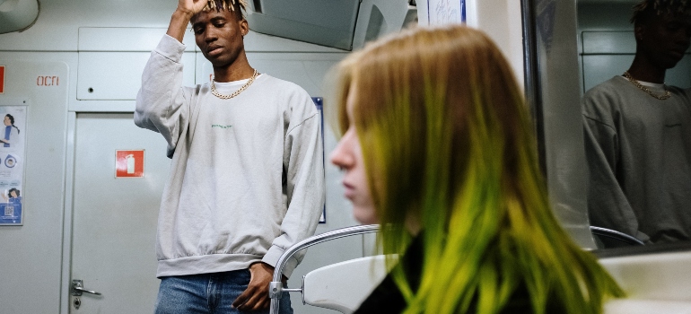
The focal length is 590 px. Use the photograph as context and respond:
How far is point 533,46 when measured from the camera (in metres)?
1.24

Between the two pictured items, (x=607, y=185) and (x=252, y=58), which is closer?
(x=607, y=185)

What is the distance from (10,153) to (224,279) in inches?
95.4

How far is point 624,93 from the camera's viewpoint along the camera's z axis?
0.99 m

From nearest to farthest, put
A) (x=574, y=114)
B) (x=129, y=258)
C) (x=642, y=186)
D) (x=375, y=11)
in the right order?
(x=642, y=186), (x=574, y=114), (x=375, y=11), (x=129, y=258)

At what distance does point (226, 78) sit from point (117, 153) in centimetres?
185

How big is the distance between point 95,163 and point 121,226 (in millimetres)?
391

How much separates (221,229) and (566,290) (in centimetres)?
114

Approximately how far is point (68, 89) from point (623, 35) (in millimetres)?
3150

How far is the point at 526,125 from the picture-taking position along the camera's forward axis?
610 mm

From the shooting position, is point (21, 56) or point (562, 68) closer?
point (562, 68)

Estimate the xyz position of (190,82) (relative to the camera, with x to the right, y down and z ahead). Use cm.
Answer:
(-89, -43, 342)

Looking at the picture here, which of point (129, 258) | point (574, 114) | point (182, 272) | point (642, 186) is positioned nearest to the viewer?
point (642, 186)

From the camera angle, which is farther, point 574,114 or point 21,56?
point 21,56

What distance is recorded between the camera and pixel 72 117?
11.1 feet

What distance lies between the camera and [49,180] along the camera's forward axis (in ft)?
10.9

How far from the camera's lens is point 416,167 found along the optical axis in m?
0.59

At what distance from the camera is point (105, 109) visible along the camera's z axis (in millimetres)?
3373

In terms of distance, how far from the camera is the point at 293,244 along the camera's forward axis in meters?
1.51

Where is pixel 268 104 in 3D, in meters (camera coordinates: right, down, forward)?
(-0.22, -0.15, 1.71)

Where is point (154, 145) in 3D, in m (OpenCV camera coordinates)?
(-1.09, -0.06, 3.40)

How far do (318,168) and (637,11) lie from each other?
3.25 feet

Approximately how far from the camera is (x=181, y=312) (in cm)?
149
